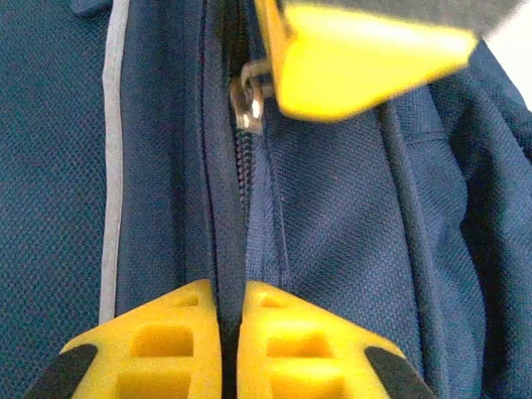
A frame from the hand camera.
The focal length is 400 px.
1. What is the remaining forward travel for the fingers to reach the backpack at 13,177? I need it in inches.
2.0 in
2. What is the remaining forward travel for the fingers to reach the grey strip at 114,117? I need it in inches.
2.0 in
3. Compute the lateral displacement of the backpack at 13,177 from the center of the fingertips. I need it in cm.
7.6 cm to the left
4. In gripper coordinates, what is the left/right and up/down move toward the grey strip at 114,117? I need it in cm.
3.8 cm to the left, 2.8 cm up
